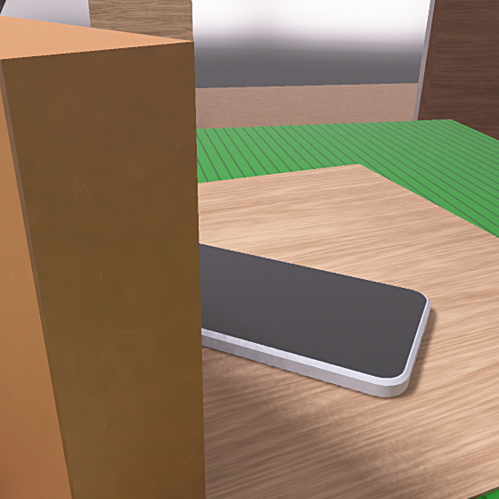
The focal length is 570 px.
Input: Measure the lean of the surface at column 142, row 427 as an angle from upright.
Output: approximately 0°
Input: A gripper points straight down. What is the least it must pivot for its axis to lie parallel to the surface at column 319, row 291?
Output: approximately 90°
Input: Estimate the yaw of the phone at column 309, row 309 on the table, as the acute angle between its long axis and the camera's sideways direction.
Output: approximately 24°
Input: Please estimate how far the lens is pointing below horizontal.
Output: approximately 26°
